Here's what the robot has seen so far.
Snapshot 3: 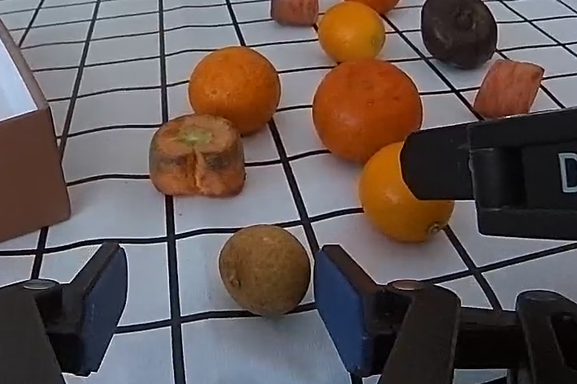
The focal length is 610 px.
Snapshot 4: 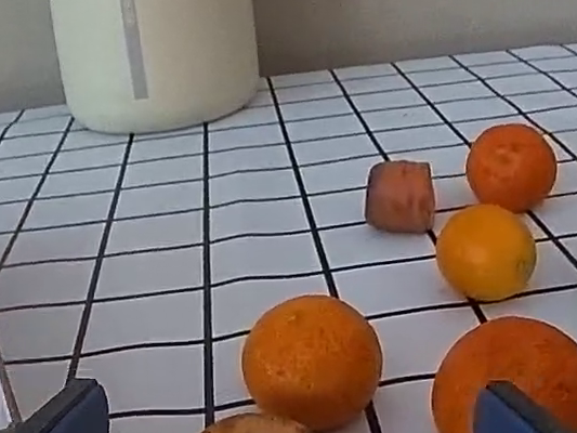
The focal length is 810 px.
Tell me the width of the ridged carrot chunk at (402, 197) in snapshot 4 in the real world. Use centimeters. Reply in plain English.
Looks like 2.9 cm.

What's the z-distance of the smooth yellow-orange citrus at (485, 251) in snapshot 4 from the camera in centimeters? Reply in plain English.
It's about 26.9 cm away.

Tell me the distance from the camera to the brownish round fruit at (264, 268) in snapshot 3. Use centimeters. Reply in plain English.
16.1 cm or so.

